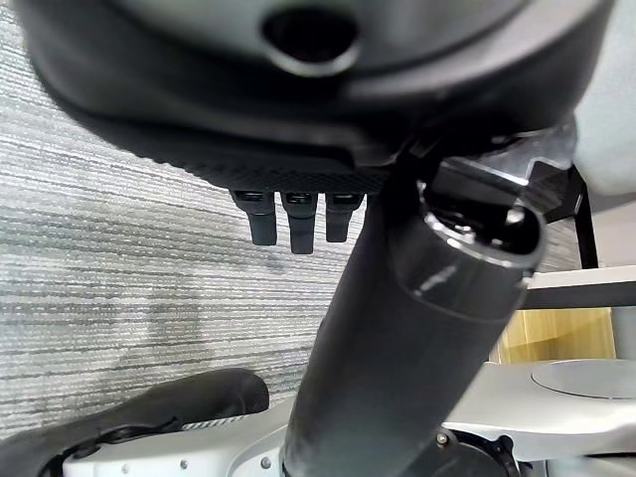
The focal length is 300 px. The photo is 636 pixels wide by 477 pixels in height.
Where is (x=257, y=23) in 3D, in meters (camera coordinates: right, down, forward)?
(-0.010, -0.029, 0.039)

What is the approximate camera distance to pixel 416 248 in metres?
0.05

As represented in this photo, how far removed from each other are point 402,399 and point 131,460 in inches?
6.47

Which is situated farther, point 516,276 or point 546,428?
point 546,428

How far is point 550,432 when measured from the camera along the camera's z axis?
0.11m

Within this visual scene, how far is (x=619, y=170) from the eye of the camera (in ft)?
1.82

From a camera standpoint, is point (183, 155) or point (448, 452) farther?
point (448, 452)

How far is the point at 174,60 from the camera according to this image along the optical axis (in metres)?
0.04

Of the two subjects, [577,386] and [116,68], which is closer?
[116,68]

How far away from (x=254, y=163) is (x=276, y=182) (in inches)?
0.54

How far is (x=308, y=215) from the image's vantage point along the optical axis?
14.5 centimetres

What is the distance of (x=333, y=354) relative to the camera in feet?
0.22

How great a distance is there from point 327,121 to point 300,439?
0.09m

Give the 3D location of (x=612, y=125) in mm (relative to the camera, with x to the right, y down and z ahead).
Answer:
(459, -204, 486)

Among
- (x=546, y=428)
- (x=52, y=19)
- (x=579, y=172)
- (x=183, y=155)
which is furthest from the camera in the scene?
(x=579, y=172)

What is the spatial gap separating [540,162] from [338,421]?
0.235 ft

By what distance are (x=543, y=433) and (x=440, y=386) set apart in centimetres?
8.7

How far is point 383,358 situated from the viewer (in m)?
0.06

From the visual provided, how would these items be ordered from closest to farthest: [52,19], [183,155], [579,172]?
1. [52,19]
2. [183,155]
3. [579,172]

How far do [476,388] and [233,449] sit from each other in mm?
120

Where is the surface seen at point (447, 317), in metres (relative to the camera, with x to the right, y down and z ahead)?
(0.020, 0.012, 0.053)

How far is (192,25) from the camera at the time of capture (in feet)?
0.13

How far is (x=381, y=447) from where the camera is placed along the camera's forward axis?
0.243 feet
